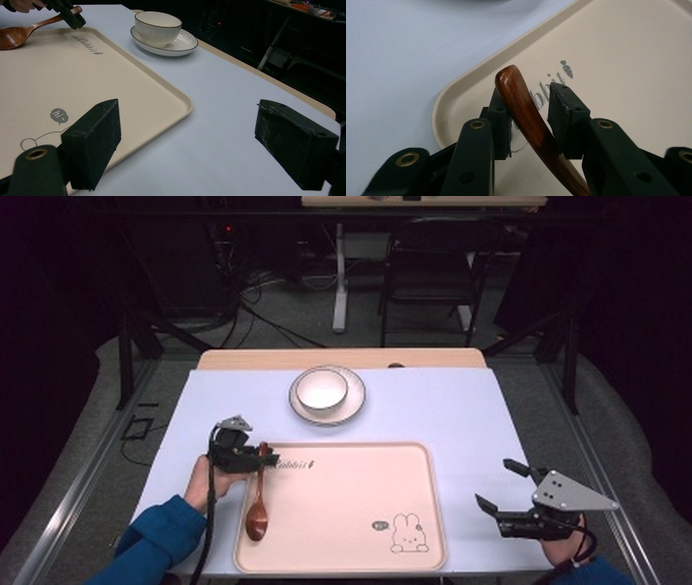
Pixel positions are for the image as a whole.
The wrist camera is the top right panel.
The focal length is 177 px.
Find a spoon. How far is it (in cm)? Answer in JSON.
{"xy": [529, 119], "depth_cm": 8.3}
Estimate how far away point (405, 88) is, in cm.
12.6
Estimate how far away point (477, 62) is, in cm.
14.9
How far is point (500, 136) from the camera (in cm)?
7.9
